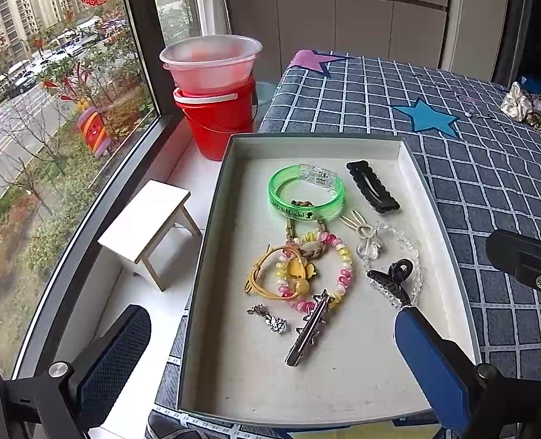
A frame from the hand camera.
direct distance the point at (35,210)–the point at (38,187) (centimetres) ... 6
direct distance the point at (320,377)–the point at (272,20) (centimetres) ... 154
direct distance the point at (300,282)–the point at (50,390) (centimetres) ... 19
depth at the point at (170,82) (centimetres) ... 111
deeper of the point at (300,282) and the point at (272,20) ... point at (272,20)
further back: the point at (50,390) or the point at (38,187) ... point at (38,187)
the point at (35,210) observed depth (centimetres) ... 62
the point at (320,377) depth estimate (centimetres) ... 19
